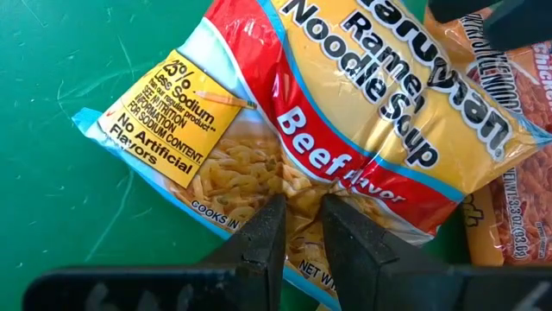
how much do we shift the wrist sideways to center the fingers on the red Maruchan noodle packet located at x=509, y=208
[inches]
From here, 3.7 in to the right.
